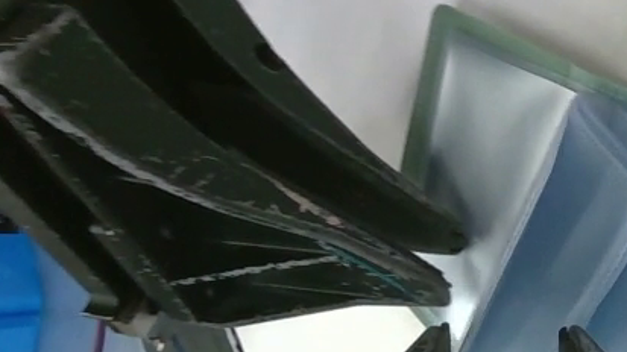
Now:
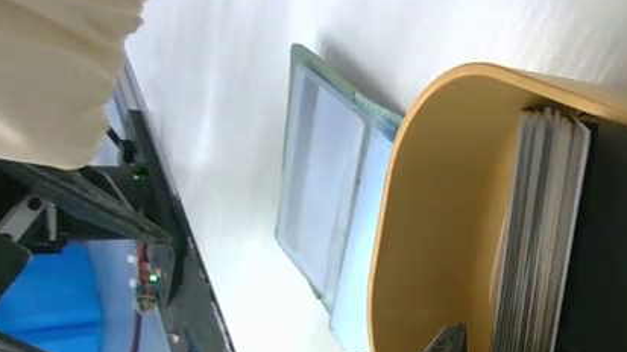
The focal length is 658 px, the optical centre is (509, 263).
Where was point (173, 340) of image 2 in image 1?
[156, 348]
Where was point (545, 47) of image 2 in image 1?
out of view
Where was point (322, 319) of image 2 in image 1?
out of view
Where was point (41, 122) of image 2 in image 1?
moved
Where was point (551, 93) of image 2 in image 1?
out of view
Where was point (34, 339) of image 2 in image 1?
out of view
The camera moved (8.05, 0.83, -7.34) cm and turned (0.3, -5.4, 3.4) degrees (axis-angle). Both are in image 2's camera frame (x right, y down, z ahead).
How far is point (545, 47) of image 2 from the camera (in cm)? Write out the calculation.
In image 1: out of view, so can't triangulate
Depth by eye ≈ 18.9 cm
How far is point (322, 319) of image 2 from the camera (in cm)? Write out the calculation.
In image 1: out of view, so can't triangulate
Depth by eye ≈ 31.9 cm
